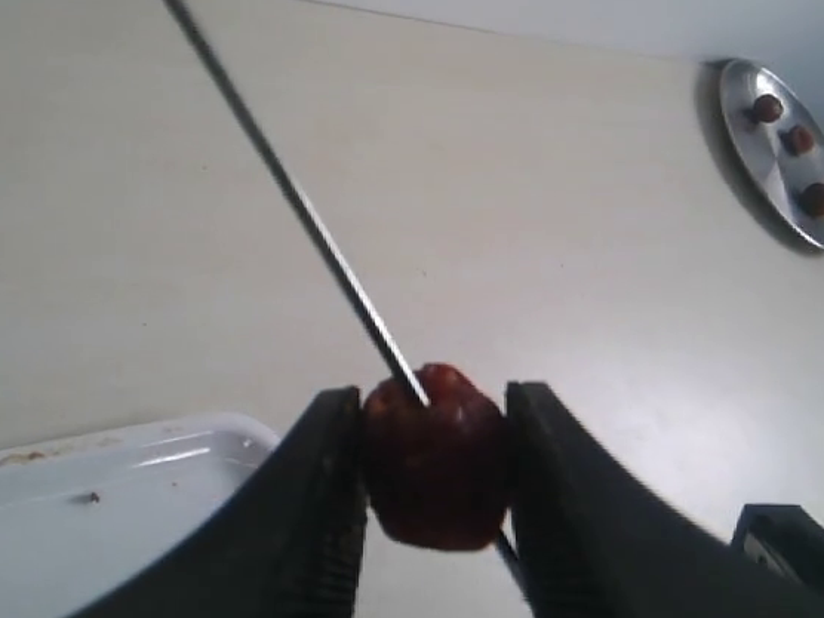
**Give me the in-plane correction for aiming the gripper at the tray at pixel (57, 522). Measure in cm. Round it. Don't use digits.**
twelve centimetres to the left, nine centimetres down

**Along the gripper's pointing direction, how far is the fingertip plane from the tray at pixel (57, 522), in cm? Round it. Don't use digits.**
nine centimetres

